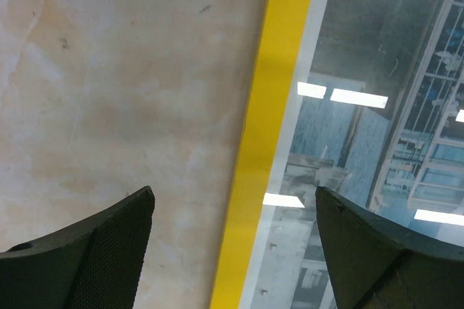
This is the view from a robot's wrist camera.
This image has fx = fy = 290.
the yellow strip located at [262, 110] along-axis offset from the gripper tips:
4.5 centimetres
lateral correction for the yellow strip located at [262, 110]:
1.6 centimetres right
